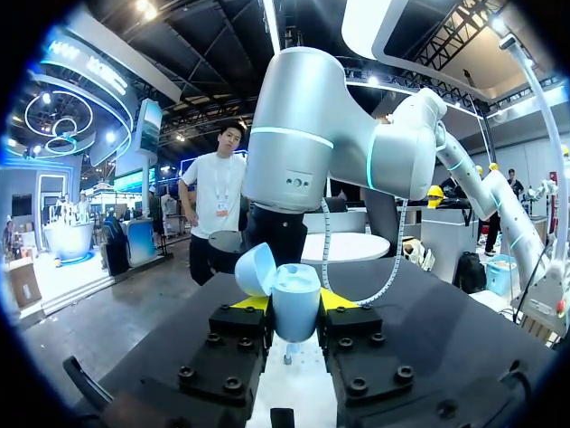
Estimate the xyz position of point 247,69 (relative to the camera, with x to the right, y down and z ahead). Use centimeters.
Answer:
(-101.6, -375.3, 383.4)

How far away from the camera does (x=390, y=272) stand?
19.36 inches

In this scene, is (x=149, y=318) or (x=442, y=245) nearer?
(x=149, y=318)

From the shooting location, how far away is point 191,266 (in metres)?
1.26

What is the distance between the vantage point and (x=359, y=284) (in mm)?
449

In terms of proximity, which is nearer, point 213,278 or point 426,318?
point 426,318

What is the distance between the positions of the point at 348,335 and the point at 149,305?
2.11 metres

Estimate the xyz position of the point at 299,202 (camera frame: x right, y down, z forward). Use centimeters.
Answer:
(1.4, -1.2, 18.7)

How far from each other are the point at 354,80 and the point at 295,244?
3.62 m

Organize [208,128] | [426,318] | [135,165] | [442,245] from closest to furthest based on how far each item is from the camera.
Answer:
1. [426,318]
2. [442,245]
3. [135,165]
4. [208,128]

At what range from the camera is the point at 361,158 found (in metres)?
0.18

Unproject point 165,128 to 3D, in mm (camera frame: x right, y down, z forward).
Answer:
(-4389, -3100, 5455)

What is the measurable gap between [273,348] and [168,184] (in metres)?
6.73

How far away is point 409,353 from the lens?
0.564 feet

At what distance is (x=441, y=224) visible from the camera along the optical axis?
59.70 inches

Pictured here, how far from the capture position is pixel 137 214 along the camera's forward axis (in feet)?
8.18

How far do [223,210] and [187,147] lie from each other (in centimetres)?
585.9

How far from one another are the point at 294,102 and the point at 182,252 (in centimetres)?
421.6

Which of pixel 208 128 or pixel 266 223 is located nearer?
pixel 266 223

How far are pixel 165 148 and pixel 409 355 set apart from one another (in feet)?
24.70

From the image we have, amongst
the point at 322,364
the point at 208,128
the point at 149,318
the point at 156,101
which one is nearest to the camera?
the point at 322,364

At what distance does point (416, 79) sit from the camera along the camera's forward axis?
2.30 metres

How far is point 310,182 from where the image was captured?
185 mm
